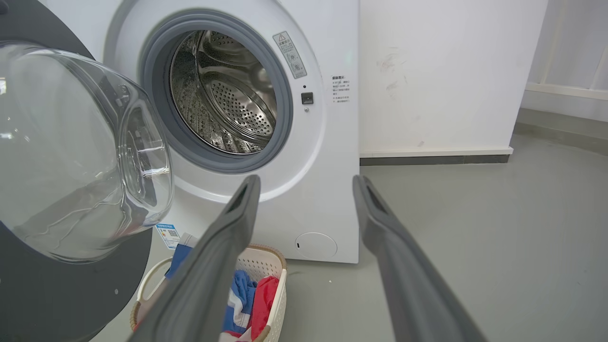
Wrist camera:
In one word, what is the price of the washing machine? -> Unknown
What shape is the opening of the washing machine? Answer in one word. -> Round
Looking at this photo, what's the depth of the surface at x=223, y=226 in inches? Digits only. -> 3.3
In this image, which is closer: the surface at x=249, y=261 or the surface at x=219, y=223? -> surface at x=219, y=223
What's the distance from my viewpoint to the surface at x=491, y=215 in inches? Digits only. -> 30.1
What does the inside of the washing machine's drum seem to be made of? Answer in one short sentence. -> It seems to be made of shiny metal.
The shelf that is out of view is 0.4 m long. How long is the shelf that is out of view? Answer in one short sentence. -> The shelf is 0.4 m long.
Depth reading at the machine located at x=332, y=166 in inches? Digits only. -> 19.6
